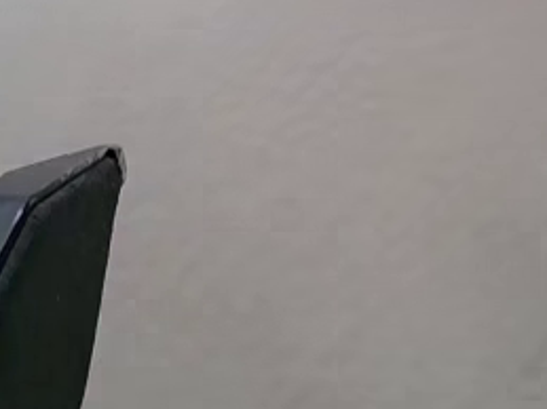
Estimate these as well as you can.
range to the point at <284, 403> = 13.7 centimetres
distance from the point at <284, 403> to the point at <77, 275> = 5.9 centimetres
greater camera distance (the point at <36, 205>, the point at <366, 340>) = the point at <366, 340>
lens-to-point at <77, 275> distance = 8.7 centimetres
